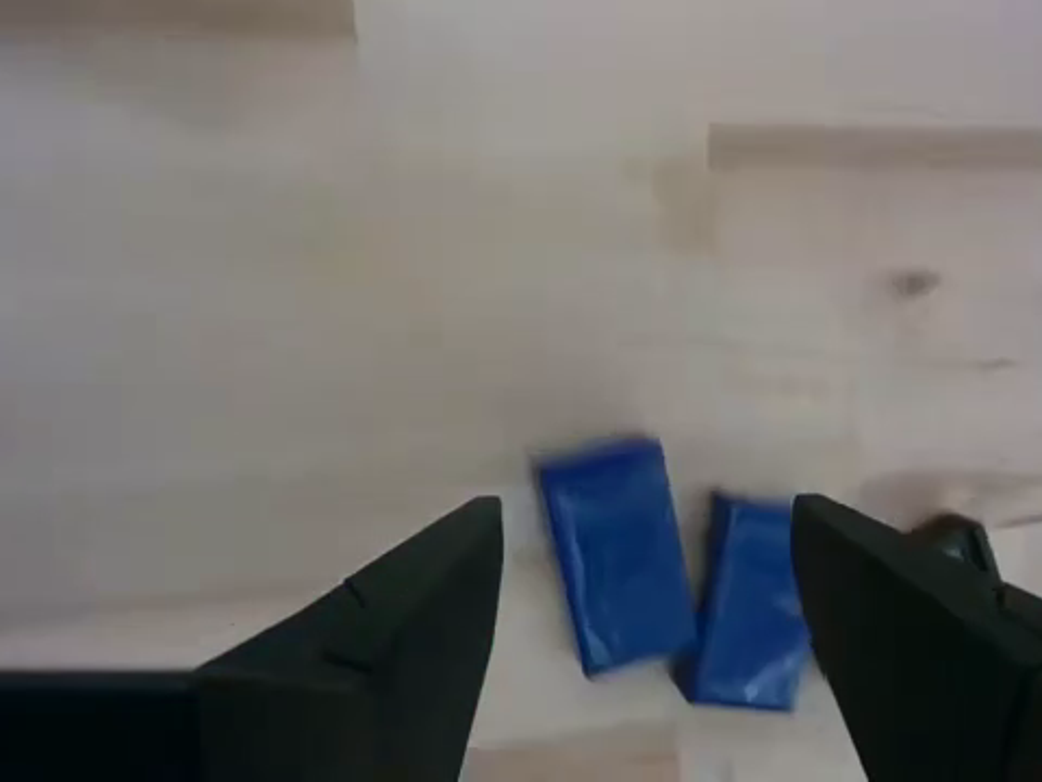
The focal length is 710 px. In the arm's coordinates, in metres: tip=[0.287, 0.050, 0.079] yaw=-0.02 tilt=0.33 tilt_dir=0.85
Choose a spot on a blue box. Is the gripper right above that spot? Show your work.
Blue box: pixel (604, 485)
Spot straight below the gripper: (554, 434)
Offset right in the picture ≈ 0.011 m
Offset up in the picture ≈ -0.012 m
Picture right, in the arm's axes = (cos(yaw), sin(yaw)) = (cos(-0.02), sin(-0.02)) = (1.000, -0.020)
Picture up, in the arm's axes = (-sin(yaw), cos(yaw)) = (0.020, 1.000)
Move = offset right × picture right + offset up × picture up = 0.011 × (1.000, -0.020) + (-0.012) × (0.020, 1.000) = (0.011, -0.012) m
New position = tip + move = (0.287, 0.050) + (0.011, -0.012) = (0.298, 0.038) m
Distance to move = √(0.011² + (-0.012)²) = 0.016 m
Lined up (within 0.02 m)? 0.016 < 0.02, so yes
